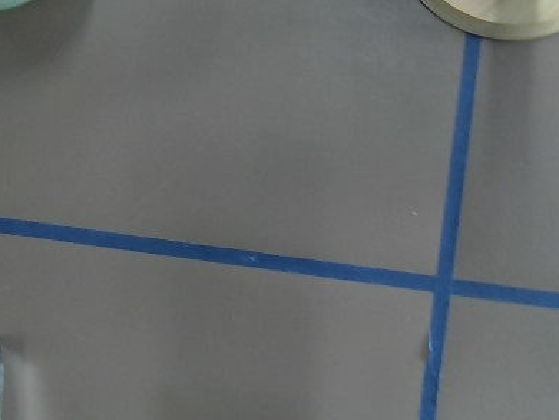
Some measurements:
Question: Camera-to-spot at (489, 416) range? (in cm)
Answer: Approximately 38 centimetres.

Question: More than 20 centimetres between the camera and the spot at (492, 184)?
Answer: Yes

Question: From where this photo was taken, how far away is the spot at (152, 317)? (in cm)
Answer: Close to 41 centimetres.

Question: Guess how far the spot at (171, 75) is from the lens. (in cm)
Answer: 43 centimetres.

